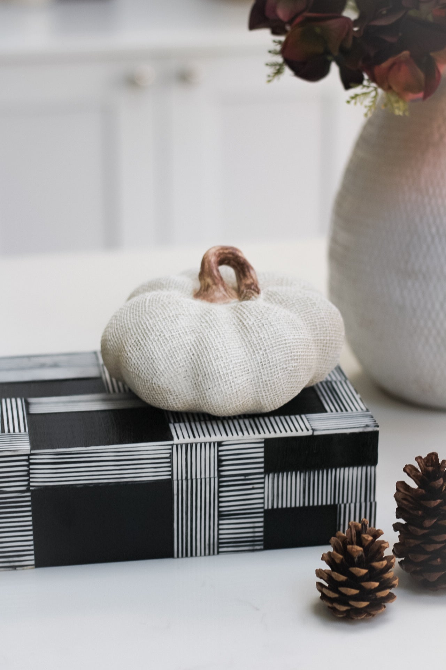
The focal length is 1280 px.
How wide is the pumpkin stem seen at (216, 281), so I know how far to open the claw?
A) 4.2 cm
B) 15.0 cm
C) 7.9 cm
A)
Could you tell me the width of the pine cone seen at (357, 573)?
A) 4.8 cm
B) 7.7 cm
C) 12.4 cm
A)
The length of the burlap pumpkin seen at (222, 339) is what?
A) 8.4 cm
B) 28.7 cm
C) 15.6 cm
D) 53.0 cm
C)
